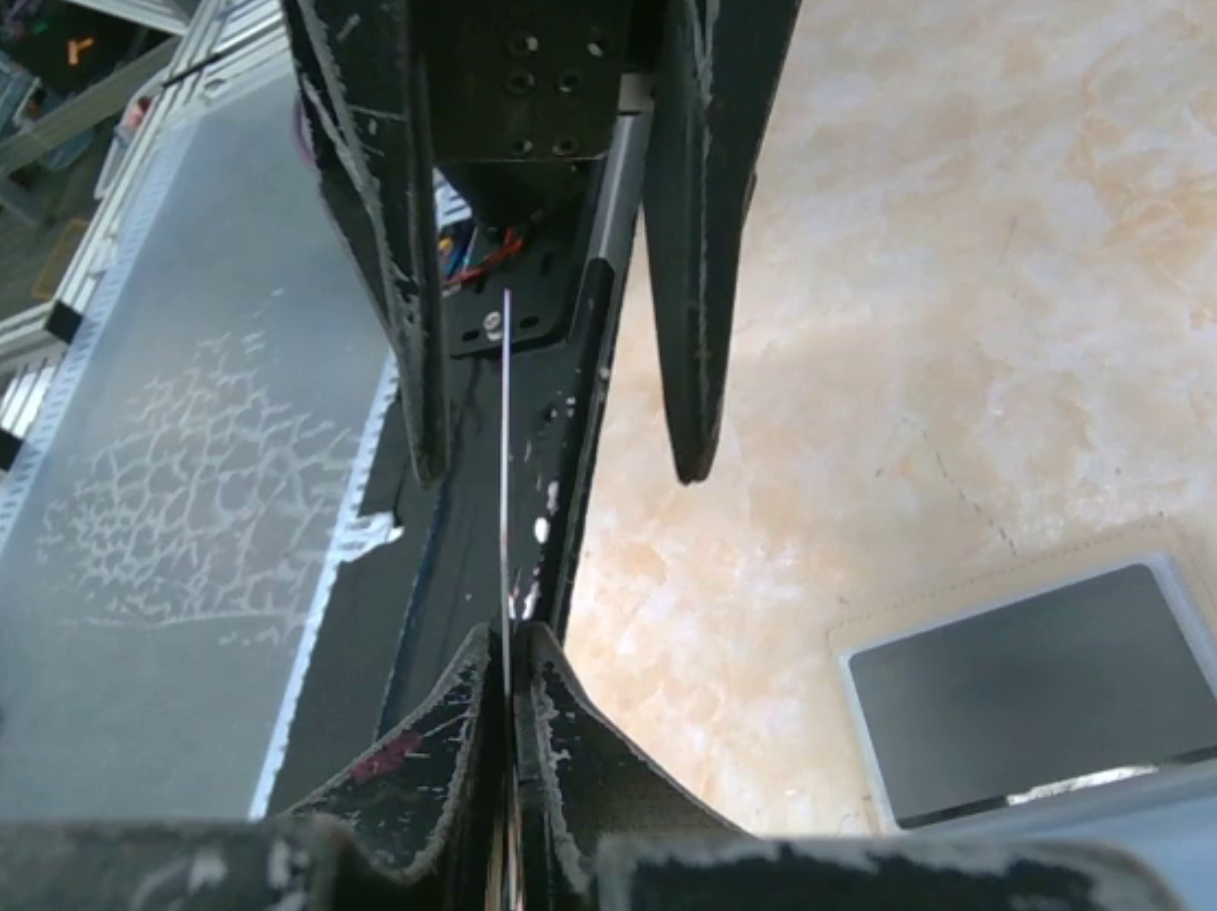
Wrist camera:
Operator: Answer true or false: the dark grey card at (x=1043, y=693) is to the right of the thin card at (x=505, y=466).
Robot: True.
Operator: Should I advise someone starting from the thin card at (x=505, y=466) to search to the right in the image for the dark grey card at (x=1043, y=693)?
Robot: Yes.
